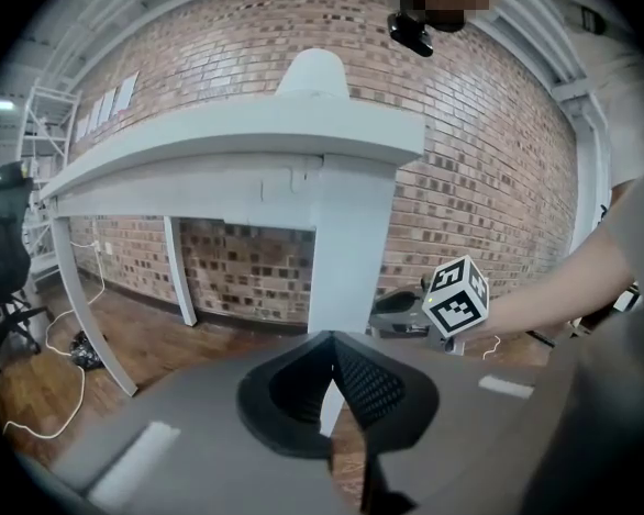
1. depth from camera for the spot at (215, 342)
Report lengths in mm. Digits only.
739
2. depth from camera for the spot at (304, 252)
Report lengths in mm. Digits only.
728
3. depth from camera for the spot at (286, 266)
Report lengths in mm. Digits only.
749
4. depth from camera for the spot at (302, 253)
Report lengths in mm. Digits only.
729
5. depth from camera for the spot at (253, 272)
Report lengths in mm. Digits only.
758
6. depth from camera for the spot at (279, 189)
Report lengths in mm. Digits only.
106
